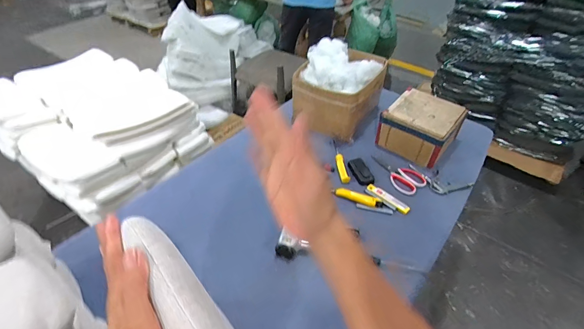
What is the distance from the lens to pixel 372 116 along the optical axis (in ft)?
3.984

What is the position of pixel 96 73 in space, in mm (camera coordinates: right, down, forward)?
(-1058, -492, 1683)

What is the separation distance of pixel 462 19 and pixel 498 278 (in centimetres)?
160.6

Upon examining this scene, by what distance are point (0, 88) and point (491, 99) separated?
2848 millimetres

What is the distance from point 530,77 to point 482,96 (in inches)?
11.66

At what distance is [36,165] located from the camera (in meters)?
1.336

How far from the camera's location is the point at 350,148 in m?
1.081

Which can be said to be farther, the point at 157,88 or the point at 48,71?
the point at 48,71

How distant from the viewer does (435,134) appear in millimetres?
962

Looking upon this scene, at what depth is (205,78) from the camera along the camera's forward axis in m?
2.348

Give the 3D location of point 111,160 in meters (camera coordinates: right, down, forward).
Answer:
(-0.767, -0.016, 1.324)

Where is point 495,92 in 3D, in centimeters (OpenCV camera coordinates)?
(133.7, -47.1, 204.3)

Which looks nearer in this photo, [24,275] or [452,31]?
[24,275]

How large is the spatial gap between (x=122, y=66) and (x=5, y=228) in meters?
1.396

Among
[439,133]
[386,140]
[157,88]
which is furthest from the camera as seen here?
[157,88]

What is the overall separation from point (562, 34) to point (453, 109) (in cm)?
104.2

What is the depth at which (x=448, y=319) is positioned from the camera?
4.333 feet

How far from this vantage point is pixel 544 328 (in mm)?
1340

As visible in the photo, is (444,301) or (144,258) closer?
(144,258)

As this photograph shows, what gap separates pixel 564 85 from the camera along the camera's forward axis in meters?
1.621

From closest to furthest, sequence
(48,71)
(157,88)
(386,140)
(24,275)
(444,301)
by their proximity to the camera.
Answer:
(24,275)
(386,140)
(444,301)
(157,88)
(48,71)

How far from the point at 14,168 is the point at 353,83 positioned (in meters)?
2.336

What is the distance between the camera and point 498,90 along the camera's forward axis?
202.9 cm
